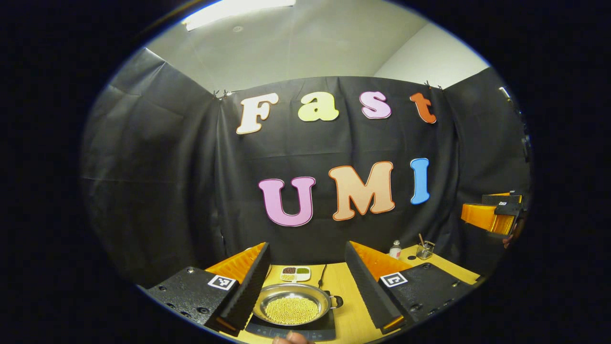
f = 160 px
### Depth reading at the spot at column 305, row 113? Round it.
0.84 metres

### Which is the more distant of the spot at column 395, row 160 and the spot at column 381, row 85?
The spot at column 381, row 85

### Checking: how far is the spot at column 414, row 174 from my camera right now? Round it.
0.68 metres

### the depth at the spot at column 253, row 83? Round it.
2.16 metres

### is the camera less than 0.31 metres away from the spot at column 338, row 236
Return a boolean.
False

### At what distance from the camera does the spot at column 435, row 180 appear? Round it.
0.66 metres

